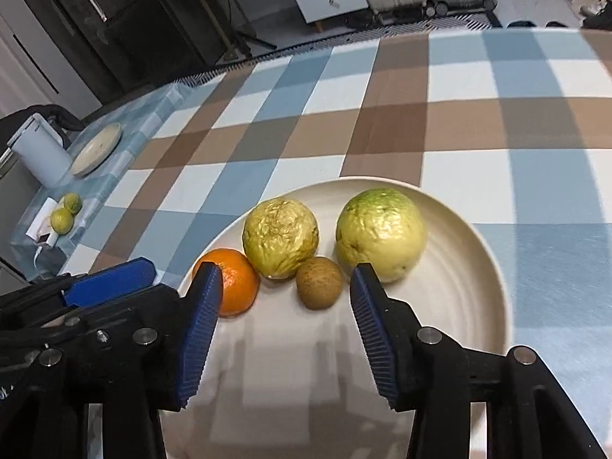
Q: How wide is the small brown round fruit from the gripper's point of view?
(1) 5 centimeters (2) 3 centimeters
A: (2)
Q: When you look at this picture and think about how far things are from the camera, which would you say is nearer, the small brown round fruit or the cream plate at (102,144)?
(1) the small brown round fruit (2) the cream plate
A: (1)
